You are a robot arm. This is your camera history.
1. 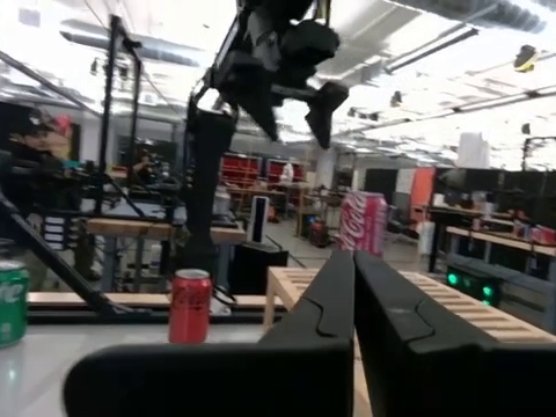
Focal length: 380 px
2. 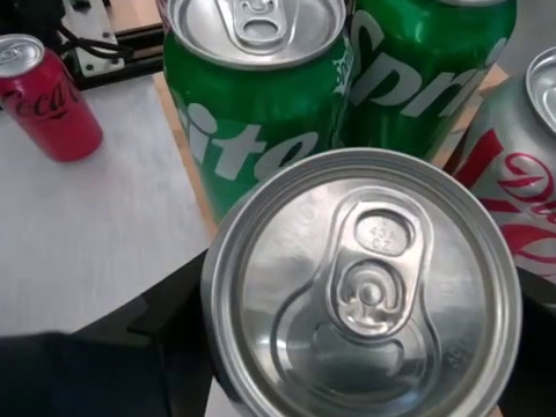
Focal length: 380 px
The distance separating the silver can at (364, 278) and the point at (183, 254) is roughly 0.33 m.
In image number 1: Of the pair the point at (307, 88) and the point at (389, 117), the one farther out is the point at (389, 117).
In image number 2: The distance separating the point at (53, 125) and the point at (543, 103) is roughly 0.41 m.
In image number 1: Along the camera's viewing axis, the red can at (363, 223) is 0.51 m out.
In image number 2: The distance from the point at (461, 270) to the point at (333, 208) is 0.03 m.
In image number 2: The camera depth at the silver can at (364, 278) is 0.07 m.
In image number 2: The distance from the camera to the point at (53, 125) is 0.38 m.
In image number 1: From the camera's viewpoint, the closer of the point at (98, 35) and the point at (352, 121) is the point at (98, 35).
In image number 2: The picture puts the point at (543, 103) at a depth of 0.10 m.
